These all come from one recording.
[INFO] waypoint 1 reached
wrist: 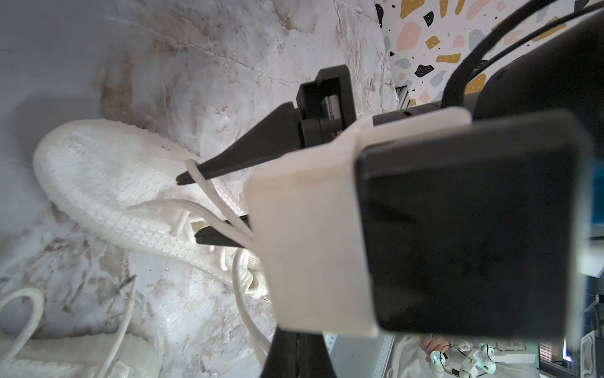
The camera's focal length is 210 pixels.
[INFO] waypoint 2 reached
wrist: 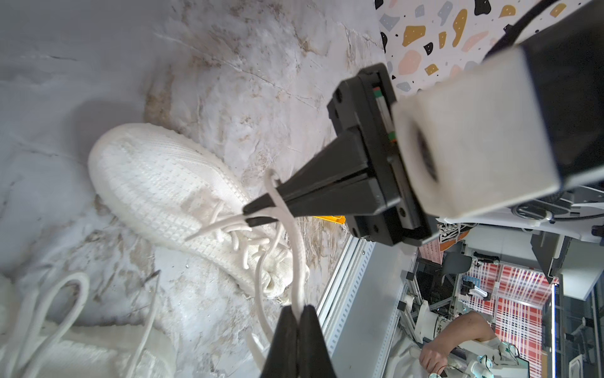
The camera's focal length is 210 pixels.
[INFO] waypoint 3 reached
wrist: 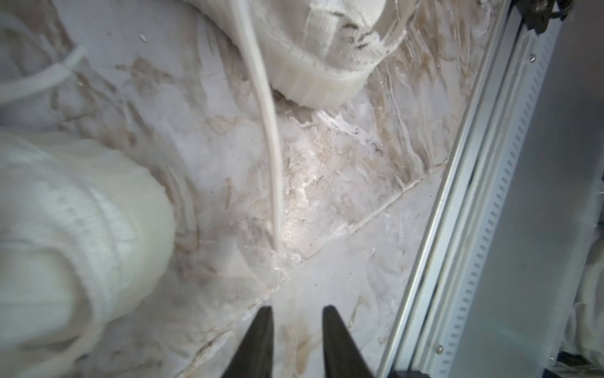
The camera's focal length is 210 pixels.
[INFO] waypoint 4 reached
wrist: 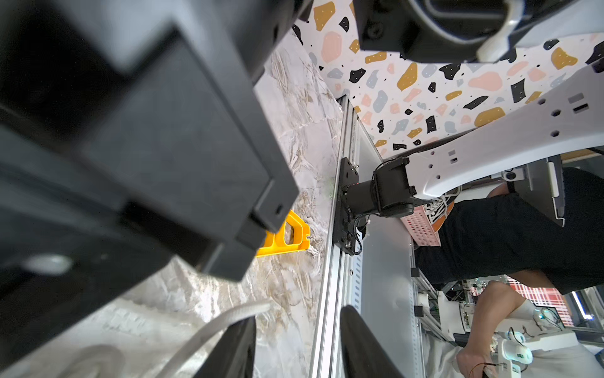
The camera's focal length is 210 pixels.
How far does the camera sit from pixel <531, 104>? about 8.8in
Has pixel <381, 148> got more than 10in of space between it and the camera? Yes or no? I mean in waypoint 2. no
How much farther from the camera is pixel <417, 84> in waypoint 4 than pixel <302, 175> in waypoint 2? 16.1in
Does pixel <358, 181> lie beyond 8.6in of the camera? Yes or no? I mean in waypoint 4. yes
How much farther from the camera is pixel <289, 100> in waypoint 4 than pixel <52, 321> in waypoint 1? 8.4in
